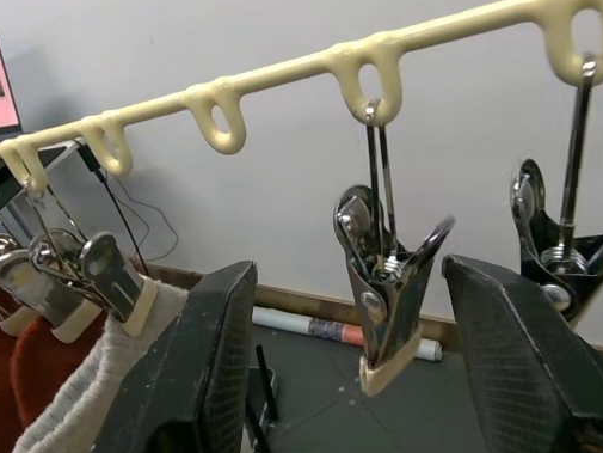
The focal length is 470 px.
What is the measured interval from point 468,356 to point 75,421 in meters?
0.135

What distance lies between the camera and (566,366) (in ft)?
0.208

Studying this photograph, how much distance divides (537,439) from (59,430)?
6.04 inches

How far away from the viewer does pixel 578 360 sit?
6.4cm

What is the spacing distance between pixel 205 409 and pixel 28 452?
129 mm

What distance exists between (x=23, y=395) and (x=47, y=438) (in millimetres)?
33

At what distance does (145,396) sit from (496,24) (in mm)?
106

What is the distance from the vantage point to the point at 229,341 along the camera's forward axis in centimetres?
7.5

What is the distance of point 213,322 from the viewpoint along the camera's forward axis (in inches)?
2.94

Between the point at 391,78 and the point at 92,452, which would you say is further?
the point at 391,78

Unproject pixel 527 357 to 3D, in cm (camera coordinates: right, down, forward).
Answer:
(3.3, 1.9, 6.7)

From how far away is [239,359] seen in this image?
7.8cm

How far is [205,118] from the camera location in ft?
0.443

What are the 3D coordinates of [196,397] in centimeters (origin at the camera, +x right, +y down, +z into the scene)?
(-1.4, 2.3, 6.2)

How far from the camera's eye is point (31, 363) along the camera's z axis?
0.182 m

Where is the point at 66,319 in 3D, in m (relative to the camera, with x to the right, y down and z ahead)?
(-0.088, 0.035, 0.175)

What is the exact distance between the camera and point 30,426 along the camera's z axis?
0.558 feet

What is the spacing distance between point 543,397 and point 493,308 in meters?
0.019

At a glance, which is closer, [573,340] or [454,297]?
[573,340]

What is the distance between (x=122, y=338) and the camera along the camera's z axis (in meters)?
0.168
